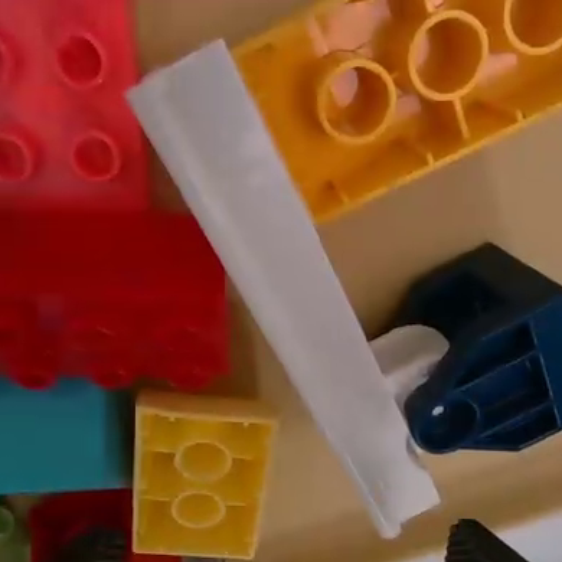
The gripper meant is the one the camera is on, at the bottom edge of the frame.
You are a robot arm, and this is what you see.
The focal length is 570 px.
Input: Which is closer to the hand's fingertips, the larger orange-yellow block seen at (434, 92) or the small yellow block seen at (202, 476)?
Output: The small yellow block.
